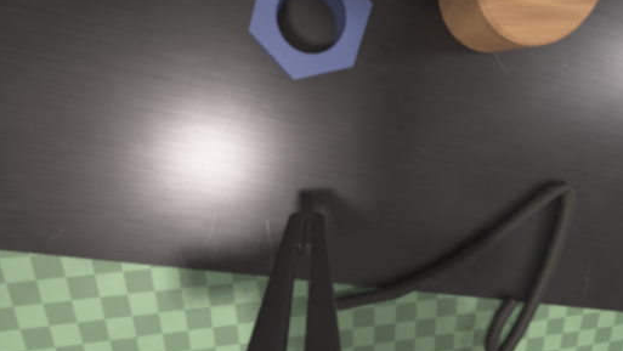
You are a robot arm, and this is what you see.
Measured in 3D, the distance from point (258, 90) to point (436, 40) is 0.080 m.
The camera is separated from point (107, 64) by 0.129 m.
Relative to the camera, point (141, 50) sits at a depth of 0.129 m.
